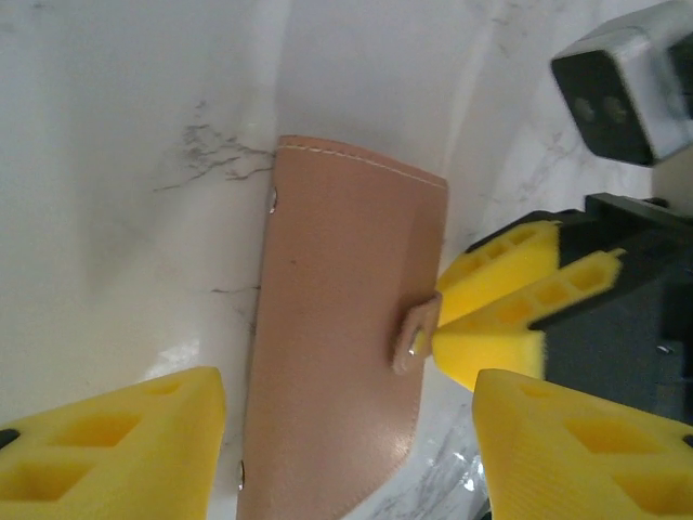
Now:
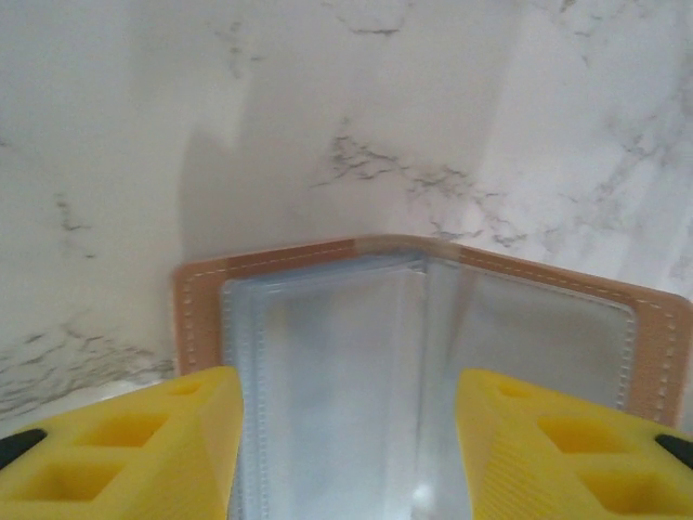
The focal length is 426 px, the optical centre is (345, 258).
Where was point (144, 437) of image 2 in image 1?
on the gripper
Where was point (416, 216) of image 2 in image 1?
hidden
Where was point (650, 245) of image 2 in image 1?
hidden
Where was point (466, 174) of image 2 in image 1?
hidden
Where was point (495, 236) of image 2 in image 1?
hidden
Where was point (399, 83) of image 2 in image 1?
[276, 59]
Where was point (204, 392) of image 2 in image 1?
on the gripper
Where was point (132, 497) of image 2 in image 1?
on the gripper
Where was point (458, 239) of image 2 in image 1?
hidden
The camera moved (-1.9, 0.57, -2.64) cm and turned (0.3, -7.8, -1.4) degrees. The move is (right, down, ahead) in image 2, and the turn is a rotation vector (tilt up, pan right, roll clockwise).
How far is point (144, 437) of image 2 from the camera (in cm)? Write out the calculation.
Same point in image 1: it moves with the camera, so can't triangulate
Depth by eye ≈ 7.3 cm
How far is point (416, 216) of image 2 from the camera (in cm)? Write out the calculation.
Same point in image 1: hidden, so can't triangulate
Depth by eye ≈ 15.2 cm
